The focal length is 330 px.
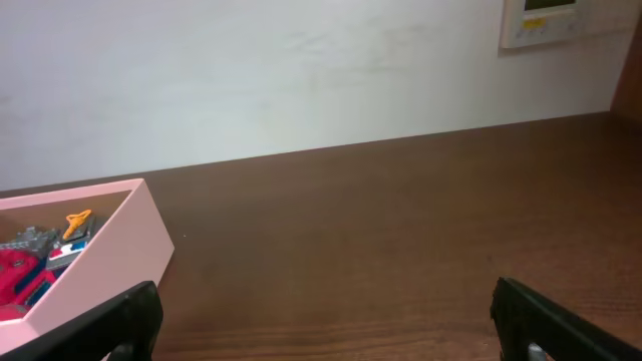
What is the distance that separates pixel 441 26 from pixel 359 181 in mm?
292

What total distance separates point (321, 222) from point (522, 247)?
8.86 inches

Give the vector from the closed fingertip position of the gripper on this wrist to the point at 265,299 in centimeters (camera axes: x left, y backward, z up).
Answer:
(5.2, -22.6, -8.4)

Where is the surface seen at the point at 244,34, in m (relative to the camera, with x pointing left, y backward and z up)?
(0.121, -0.532, 0.238)

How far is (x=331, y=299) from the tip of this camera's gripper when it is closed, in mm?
230

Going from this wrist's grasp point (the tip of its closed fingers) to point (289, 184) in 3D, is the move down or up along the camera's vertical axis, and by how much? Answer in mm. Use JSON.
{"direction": "up", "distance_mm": 27}

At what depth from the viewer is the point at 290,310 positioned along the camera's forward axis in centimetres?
30.6

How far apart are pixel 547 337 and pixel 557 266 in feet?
0.99

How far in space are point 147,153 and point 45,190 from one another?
211mm

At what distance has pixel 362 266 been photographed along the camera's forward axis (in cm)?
34.3

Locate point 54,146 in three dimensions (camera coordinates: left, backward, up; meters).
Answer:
(0.500, -0.612, 0.061)

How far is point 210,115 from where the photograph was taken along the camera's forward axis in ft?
1.95

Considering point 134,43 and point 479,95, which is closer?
point 134,43

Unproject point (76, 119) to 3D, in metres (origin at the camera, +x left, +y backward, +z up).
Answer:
(0.442, -0.590, 0.109)

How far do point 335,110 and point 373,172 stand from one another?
152mm

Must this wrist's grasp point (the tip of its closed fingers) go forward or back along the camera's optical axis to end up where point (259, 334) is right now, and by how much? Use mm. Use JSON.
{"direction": "forward", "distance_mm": 193}

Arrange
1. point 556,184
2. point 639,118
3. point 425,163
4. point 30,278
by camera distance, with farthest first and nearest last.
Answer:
point 639,118 > point 425,163 > point 556,184 > point 30,278

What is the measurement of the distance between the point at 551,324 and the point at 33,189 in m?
0.84

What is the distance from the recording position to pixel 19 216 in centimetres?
36.8

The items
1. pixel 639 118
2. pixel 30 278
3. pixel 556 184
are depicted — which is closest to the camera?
pixel 30 278

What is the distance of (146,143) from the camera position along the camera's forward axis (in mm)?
616

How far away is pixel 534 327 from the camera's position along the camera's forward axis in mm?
74

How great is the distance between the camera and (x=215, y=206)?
1.605 ft

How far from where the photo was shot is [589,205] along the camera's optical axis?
380 millimetres

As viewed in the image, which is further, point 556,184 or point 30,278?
point 556,184

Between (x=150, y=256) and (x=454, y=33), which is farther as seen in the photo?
(x=454, y=33)

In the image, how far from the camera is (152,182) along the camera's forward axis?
0.59 metres
